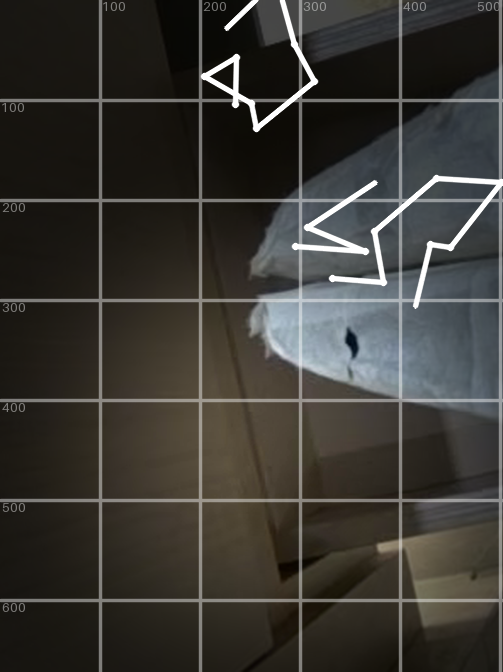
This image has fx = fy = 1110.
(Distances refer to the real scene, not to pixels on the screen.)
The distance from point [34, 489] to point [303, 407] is 370 millimeters.
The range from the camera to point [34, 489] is 296 millimeters.
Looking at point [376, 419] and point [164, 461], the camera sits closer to point [164, 461].
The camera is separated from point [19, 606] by 274 millimeters.
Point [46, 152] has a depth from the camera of 363 millimeters.
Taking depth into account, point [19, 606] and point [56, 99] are 183 millimeters apart.
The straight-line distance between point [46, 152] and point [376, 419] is 343 millimeters.
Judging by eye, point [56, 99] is 382 millimeters from the camera.
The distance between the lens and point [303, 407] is 655 millimeters.
